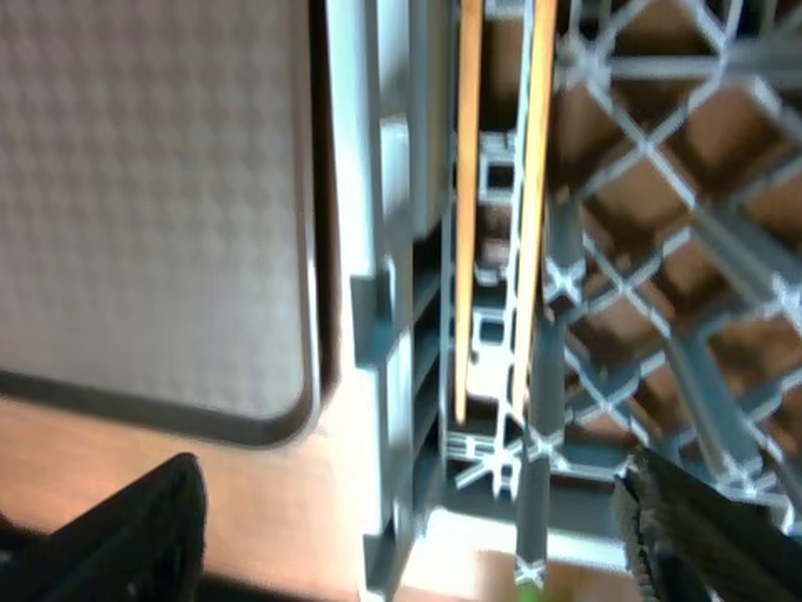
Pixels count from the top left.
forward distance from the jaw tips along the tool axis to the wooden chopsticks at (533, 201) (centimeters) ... 13.2
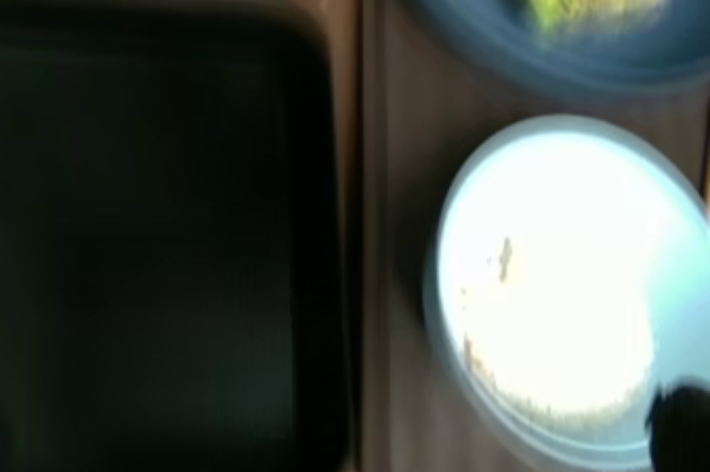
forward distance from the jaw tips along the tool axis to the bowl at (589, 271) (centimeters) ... 16.9
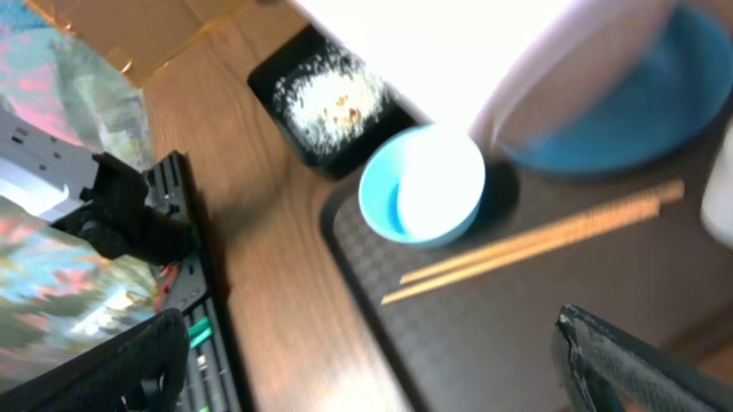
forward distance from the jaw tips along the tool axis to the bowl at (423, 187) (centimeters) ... 28.9
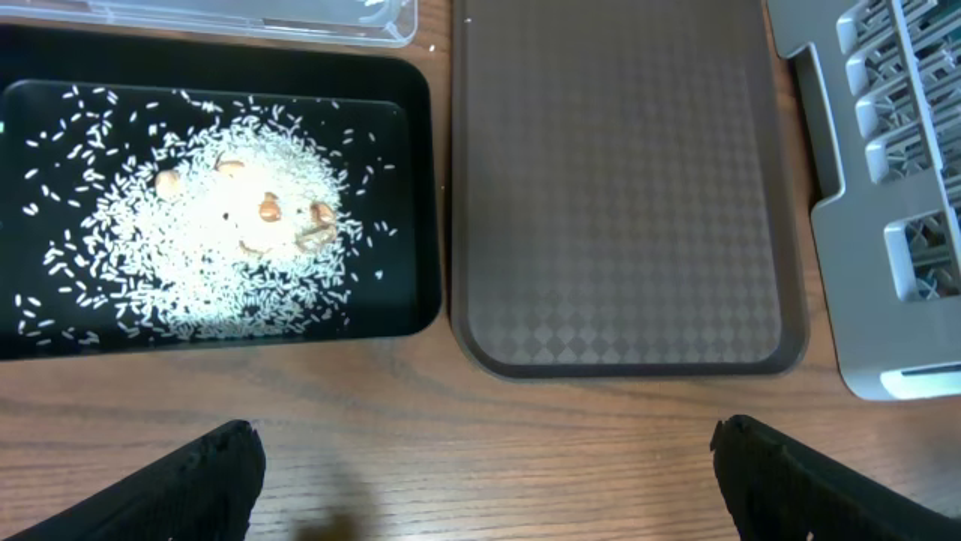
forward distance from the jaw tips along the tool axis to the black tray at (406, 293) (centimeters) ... 22.1
